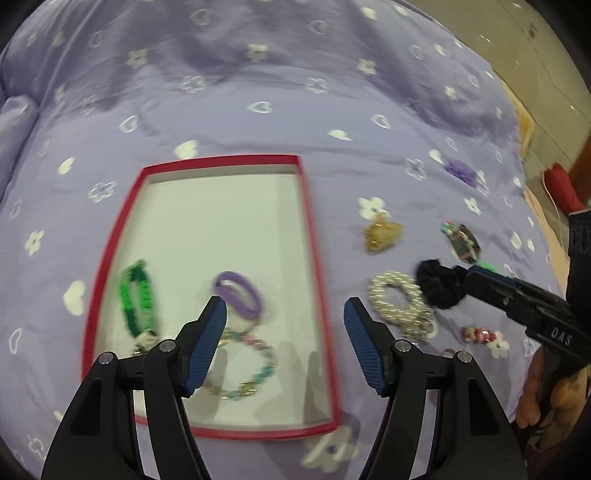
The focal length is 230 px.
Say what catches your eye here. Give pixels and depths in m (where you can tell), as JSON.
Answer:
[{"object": "beaded bracelet", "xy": [248, 366]}, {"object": "green braided bracelet", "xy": [137, 299]}, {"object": "purple hair band", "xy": [238, 299]}, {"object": "red-rimmed white tray", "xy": [312, 236], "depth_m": 0.207}]

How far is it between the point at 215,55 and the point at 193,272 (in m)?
0.400

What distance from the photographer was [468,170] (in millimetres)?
337

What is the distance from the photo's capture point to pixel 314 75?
378 mm

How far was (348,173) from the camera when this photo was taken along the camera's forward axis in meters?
0.301

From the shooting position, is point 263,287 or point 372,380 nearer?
point 372,380

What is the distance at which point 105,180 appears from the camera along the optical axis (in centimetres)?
24.9

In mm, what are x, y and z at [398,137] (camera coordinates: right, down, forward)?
(227, -213, 384)

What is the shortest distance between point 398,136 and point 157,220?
450mm

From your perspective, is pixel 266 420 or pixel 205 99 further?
pixel 205 99

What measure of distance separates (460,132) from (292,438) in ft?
2.401

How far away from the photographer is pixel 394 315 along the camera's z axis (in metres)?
0.190

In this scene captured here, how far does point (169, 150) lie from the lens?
0.300 metres

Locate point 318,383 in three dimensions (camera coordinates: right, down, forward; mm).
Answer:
(27, 112, 157)

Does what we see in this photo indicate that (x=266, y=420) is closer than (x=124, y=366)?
No

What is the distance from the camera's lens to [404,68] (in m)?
0.358

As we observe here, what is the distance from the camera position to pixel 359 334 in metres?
0.092

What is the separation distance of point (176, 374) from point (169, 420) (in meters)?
0.023
